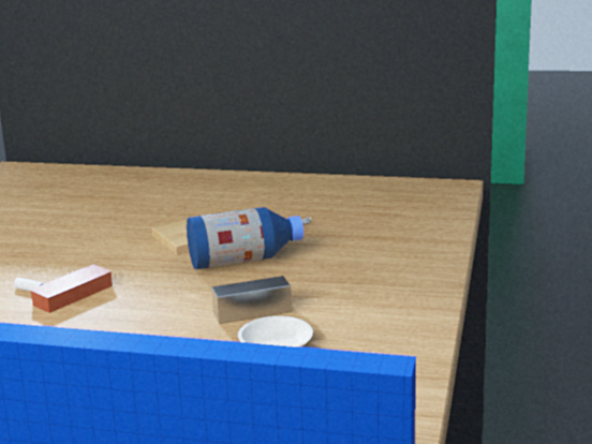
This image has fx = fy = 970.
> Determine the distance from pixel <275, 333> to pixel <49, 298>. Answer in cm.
approximately 26.2 centimeters
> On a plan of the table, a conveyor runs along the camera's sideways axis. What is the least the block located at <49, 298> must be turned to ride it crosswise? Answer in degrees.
approximately 41 deg
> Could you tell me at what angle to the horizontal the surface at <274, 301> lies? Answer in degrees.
approximately 90 deg
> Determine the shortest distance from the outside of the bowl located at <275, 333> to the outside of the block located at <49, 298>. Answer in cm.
approximately 21.5 centimeters
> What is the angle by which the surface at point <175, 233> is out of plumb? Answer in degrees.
approximately 90 deg
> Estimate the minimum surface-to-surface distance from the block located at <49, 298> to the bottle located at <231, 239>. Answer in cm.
approximately 10.1 centimeters
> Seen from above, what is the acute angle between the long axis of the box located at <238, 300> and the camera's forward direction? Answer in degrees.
approximately 74 deg
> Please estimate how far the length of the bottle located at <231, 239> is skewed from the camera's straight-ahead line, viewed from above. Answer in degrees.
approximately 73 deg
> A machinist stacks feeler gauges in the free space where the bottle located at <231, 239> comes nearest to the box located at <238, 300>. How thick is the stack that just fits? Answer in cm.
approximately 10.0 centimeters
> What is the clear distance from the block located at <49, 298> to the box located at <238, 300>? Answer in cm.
approximately 14.9 centimeters
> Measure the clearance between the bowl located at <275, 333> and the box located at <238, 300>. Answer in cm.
approximately 3.0 centimeters
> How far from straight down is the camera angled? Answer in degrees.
approximately 69 deg
